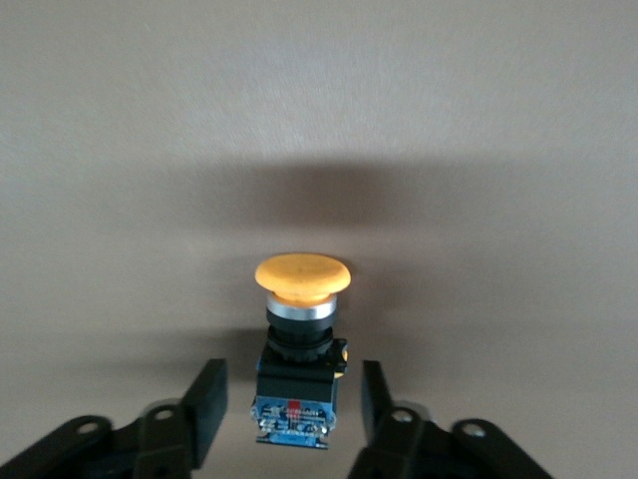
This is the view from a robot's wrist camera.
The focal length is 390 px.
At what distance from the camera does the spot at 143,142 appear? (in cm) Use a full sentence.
The distance between the lens and the spot at 143,142 is 17.0 cm.
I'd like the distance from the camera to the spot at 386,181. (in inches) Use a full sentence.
The spot at 386,181 has a depth from the camera of 6.7 in.
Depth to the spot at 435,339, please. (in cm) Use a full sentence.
Measured from the camera, the spot at 435,339 is 18.4 cm away.
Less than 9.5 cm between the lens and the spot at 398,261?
no
